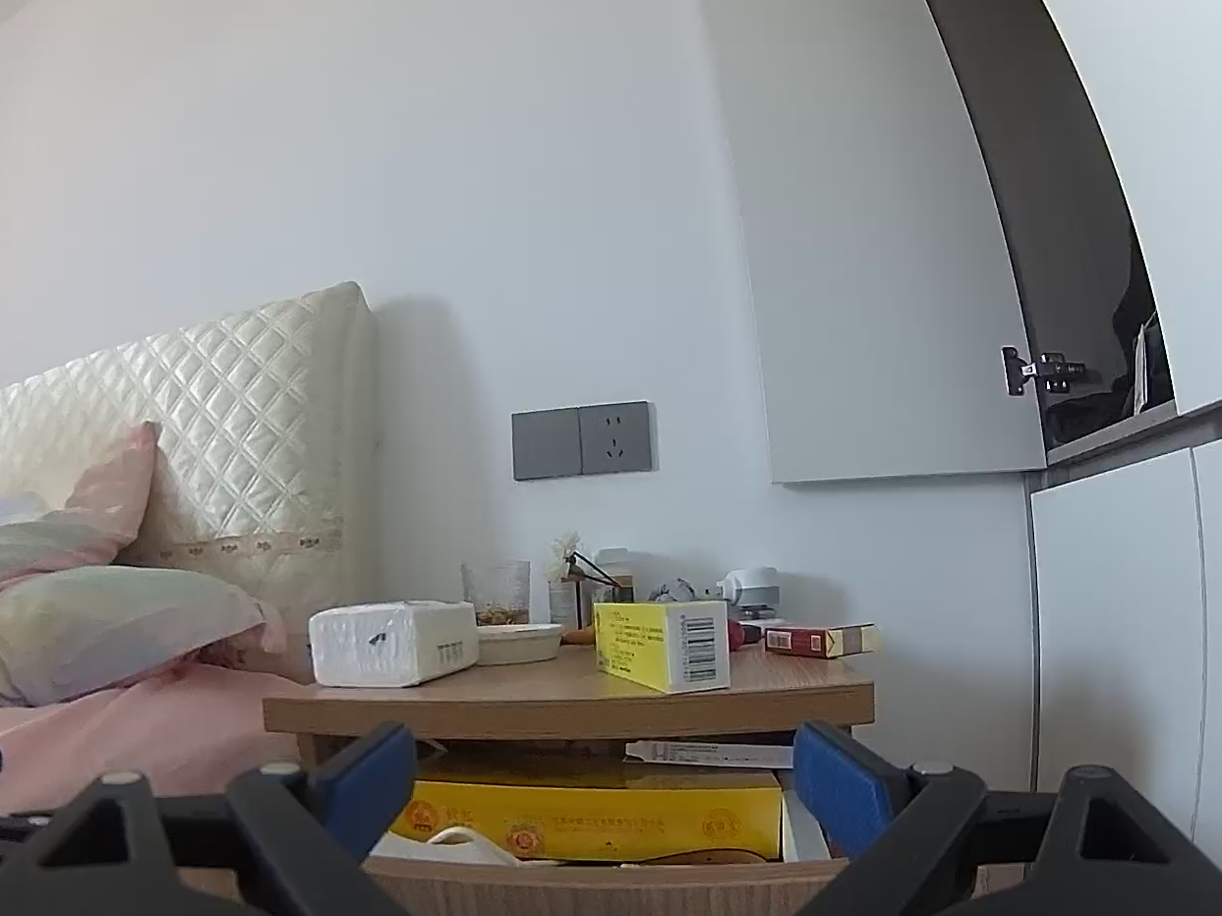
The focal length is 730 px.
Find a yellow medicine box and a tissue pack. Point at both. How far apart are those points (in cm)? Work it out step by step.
Yellow medicine box: pixel (663, 645), depth ~ 42.1 cm
Tissue pack: pixel (392, 643), depth ~ 49.7 cm
Offset in the image plane ~ 18.3 cm
Depth offset = 49.7 - 42.1 = 7.6 cm
Straight-line distance = sqrt(offset in the image plane**2 + depth offset**2) = sqrt(18.3**2 + 7.6**2) = 19.8 cm
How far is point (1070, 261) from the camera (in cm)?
75.5
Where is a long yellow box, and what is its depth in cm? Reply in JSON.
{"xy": [594, 810], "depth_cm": 43.9}
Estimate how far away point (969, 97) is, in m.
0.777
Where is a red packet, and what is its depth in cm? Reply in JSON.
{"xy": [818, 640], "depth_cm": 52.9}
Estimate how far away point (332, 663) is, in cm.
50.4
